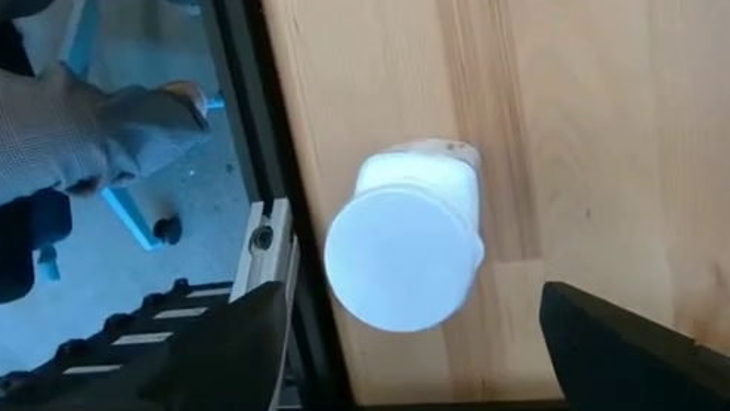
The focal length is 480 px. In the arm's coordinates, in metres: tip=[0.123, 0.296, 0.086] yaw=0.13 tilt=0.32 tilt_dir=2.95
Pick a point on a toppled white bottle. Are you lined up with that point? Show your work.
Toppled white bottle: pixel (404, 247)
Going straight down, the gripper lands at: (436, 281)
Gap right in the image: about -0.009 m
Gap up in the image: about 0.008 m
Image right, in the arm's axes = (cos(yaw), sin(yaw)) = (cos(0.13), sin(0.13)) = (0.992, 0.130)
Image up, in the arm's axes = (-sin(yaw), cos(yaw)) = (-0.130, 0.992)
Move = gap right * image right + gap up * image up = -0.009 * (0.992, 0.130) + 0.008 * (-0.130, 0.992) = (-0.010, 0.007) m
Target = tip + move = (0.123, 0.296) + (-0.010, 0.007) = (0.113, 0.303) m
Distance to move = sqrt((-0.010)^2 + 0.007^2) = 0.012 m
Lined up (within 0.02 m)? 0.012 < 0.02, so yes
